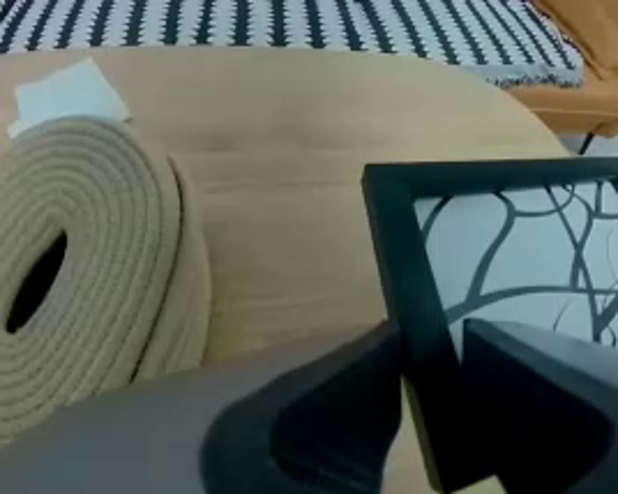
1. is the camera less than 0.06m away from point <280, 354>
nope
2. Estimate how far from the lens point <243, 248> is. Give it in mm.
293mm
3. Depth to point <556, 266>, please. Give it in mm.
115mm
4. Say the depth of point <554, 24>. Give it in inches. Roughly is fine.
23in
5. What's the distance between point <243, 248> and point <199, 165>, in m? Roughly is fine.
0.09m
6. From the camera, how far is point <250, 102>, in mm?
355mm
